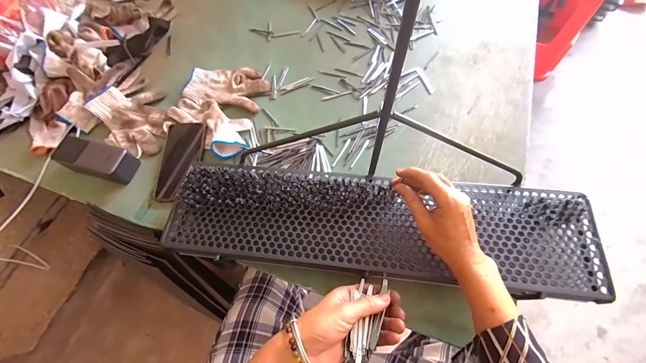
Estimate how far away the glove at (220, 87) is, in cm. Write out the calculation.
Endpoints: (188, 81), (268, 92)
Physical size ~ 17.2 cm
Size in pixels = sqrt((268 - 188)**2 + (92 - 81)**2) = 81 px
Focal length ~ 280 px
Distance = focal length * physical size / size in pixels = 280 * 17.2 / 81 = 59.5 cm
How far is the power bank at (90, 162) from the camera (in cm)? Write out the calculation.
Endpoints: (56, 148), (137, 170)
Physical size ~ 15.4 cm
Size in pixels = sqrt((137 - 56)**2 + (170 - 148)**2) = 84 px
Distance = focal length * physical size / size in pixels = 280 * 15.4 / 84 = 51.3 cm
